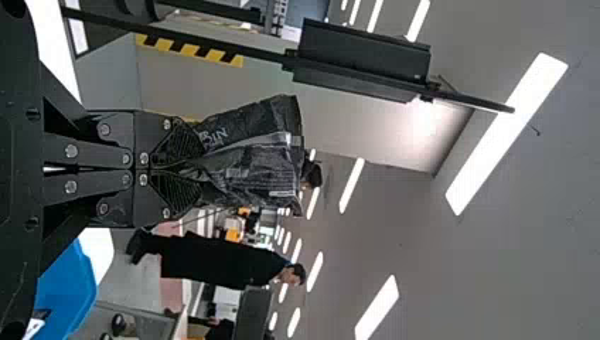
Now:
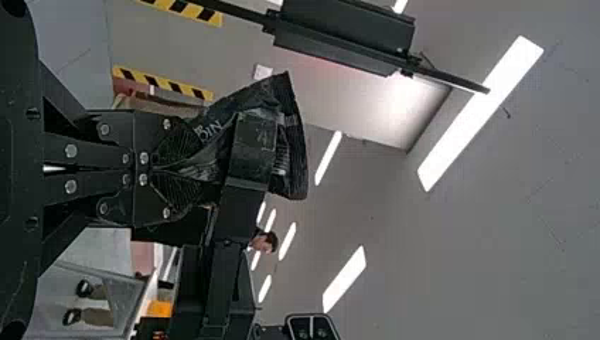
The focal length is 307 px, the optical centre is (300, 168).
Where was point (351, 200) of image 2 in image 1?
[378, 227]
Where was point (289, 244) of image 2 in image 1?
[316, 275]
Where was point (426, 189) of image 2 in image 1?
[456, 213]
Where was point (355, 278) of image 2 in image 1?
[389, 309]
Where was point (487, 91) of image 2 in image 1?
[511, 110]
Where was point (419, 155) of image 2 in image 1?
[446, 178]
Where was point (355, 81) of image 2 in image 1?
[374, 110]
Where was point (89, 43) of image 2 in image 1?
[123, 91]
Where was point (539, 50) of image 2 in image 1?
[563, 65]
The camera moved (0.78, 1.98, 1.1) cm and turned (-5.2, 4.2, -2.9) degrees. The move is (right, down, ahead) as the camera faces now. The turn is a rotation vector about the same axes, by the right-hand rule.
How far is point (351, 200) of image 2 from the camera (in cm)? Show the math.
In image 1: (378, 227)
Lens distortion: small
Without the rotation = (378, 227) rotated by (5.2, -4.2, 2.9) degrees = (351, 201)
Parallax in y = 201 - 200 = 1 px, too small to triangulate
Depth by eye: about 390.5 cm
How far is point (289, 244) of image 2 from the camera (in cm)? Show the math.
In image 1: (316, 275)
Lens distortion: small
Without the rotation = (316, 275) rotated by (5.2, -4.2, 2.9) degrees = (289, 245)
Parallax in y = 245 - 244 = 1 px, too small to triangulate
Depth by eye: about 613.7 cm
